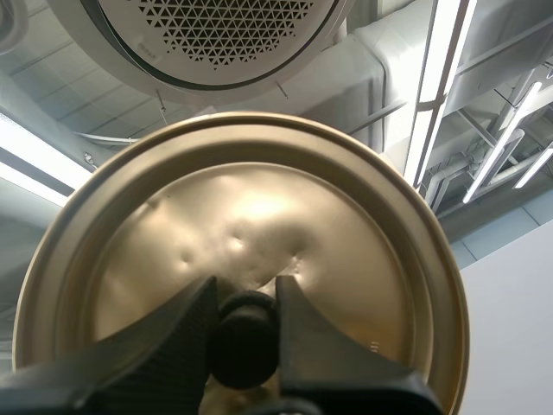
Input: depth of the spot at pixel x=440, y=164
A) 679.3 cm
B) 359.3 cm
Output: B
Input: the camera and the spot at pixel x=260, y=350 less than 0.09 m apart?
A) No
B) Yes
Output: A
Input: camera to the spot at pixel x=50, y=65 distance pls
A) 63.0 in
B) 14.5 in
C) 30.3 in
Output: A
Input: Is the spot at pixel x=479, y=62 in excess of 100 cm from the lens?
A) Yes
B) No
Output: A
